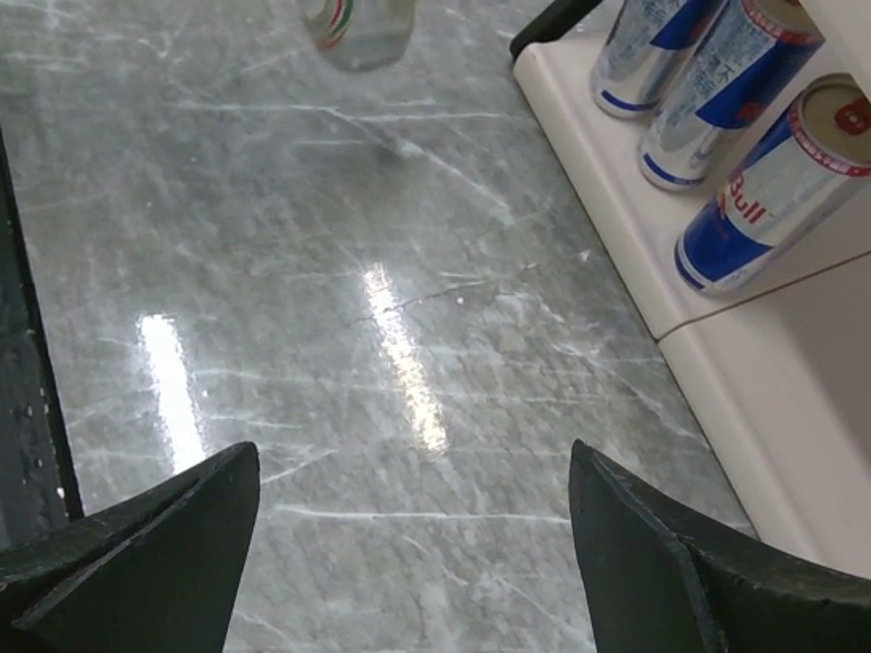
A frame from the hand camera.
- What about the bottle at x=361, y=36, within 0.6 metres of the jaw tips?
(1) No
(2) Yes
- 2
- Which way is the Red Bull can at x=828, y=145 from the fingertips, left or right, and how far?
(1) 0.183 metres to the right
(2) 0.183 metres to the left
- 1
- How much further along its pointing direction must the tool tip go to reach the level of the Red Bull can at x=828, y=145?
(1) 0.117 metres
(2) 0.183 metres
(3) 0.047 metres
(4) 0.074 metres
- 2
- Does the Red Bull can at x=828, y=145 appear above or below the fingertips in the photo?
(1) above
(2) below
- 1
